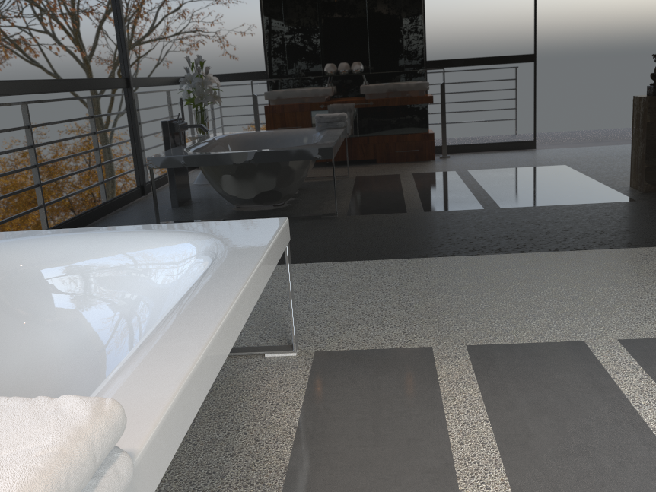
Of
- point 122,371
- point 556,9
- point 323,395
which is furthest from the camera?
point 556,9

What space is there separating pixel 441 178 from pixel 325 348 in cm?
138

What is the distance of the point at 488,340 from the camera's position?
2.49m

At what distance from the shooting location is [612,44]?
10.8 ft

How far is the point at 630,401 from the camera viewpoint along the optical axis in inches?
77.7

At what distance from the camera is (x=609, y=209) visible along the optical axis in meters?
3.49

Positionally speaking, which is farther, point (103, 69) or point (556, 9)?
point (103, 69)

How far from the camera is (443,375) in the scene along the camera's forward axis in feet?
7.33

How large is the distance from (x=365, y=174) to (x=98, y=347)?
174cm

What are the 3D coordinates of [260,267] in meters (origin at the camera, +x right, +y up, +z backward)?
(-0.18, -0.06, -1.86)

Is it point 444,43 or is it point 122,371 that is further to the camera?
point 444,43

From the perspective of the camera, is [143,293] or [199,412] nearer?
[199,412]

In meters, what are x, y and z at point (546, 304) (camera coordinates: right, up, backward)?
(0.92, -0.25, -2.81)

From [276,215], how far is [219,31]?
38.8 inches

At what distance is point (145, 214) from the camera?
145 inches

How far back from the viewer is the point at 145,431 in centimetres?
99

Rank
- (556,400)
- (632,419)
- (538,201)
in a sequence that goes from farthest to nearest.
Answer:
(538,201) → (556,400) → (632,419)

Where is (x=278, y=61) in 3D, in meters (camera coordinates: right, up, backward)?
(-0.25, 0.94, -3.43)

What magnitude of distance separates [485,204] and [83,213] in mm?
2170

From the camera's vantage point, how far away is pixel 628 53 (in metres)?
3.30

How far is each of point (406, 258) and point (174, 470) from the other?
2.08 metres

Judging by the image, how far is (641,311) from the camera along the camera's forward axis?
2654 mm

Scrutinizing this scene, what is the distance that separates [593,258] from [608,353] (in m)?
1.22
